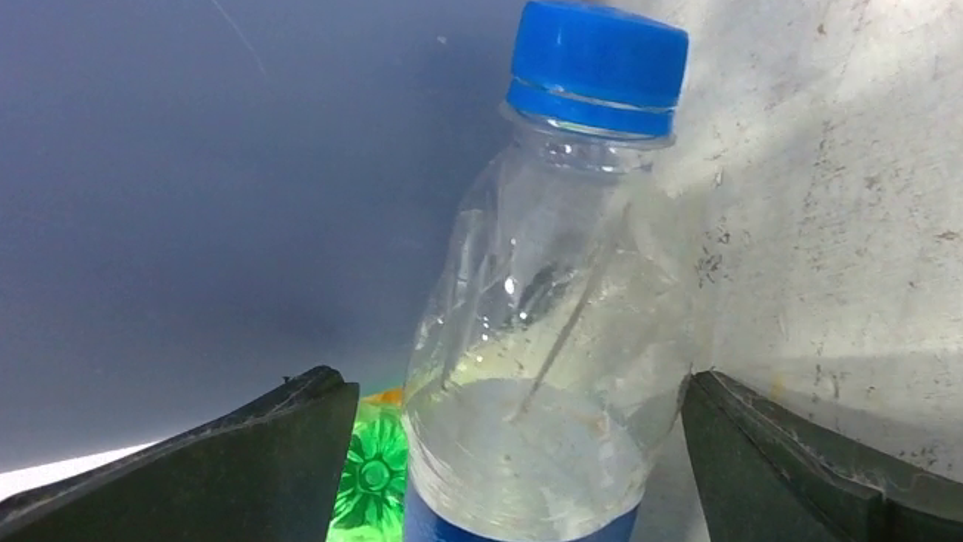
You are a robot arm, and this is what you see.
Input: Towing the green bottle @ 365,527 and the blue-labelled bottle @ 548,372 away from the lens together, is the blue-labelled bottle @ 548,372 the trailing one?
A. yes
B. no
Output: A
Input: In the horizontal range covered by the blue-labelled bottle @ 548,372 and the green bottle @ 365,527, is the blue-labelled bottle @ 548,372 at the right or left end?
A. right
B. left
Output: A
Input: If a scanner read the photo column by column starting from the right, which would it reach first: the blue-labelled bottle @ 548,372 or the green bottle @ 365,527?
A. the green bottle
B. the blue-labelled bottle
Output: B
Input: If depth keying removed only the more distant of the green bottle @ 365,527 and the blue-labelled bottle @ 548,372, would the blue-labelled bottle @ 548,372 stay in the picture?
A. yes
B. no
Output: A
